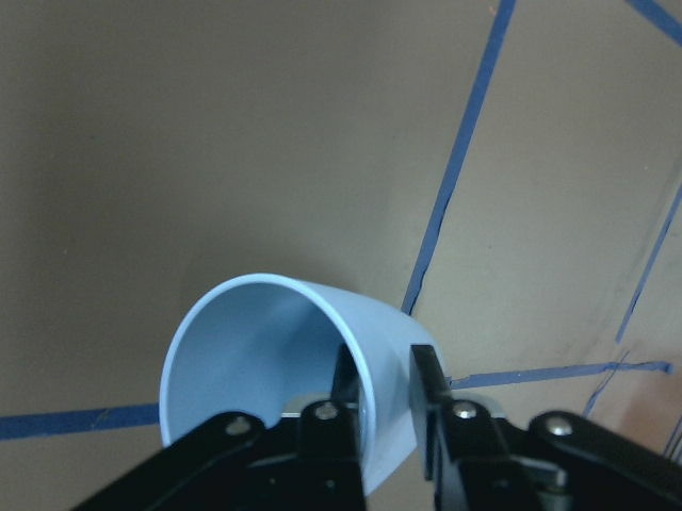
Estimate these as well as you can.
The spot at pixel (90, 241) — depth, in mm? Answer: 172 mm
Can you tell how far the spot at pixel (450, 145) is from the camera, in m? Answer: 0.243 m
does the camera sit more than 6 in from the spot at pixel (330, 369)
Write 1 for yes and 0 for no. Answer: 1
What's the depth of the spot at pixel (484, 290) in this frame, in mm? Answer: 296 mm
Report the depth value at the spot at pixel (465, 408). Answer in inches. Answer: 4.5 in
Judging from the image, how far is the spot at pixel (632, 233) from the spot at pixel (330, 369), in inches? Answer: 10.0 in
